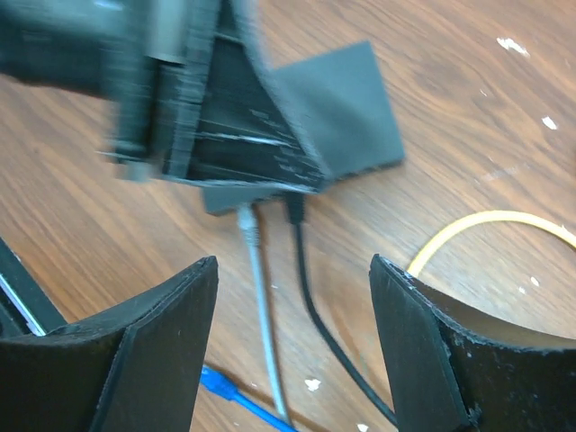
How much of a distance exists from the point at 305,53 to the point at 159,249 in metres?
0.213

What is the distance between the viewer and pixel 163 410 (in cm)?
9.0

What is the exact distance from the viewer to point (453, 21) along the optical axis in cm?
28.9

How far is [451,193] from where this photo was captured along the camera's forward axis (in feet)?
0.888

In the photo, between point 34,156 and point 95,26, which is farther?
point 34,156

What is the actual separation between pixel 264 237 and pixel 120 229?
13.4cm

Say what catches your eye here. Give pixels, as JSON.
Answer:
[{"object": "black cable", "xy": [310, 297]}, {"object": "grey cable", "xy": [262, 297]}]

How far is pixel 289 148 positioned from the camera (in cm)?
16.8

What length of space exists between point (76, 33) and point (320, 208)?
0.663 feet

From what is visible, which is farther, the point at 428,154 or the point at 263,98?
the point at 428,154

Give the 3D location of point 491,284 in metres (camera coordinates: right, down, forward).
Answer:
(0.144, 0.046, 0.257)

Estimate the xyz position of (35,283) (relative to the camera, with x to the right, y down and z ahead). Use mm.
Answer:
(-242, 58, 326)

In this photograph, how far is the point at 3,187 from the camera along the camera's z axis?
1.133ft

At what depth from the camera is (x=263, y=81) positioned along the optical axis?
145 mm

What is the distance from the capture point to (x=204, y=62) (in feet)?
0.441

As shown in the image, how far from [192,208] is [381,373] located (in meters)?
0.202

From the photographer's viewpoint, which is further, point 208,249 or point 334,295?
point 208,249

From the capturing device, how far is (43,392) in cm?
5.2
